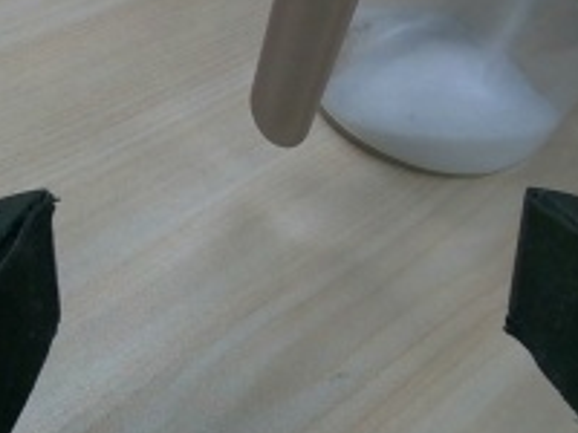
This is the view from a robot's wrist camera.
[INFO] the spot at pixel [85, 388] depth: 0.13 meters.
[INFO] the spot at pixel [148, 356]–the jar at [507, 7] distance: 0.11 meters.
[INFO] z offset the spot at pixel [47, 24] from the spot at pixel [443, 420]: 0.05 meters.
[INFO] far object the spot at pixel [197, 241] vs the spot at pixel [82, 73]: The spot at pixel [82, 73].
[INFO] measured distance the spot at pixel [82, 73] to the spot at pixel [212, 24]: 0.05 meters.
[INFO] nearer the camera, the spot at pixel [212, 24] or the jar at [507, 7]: The jar at [507, 7].
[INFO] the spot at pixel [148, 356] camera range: 0.13 meters.
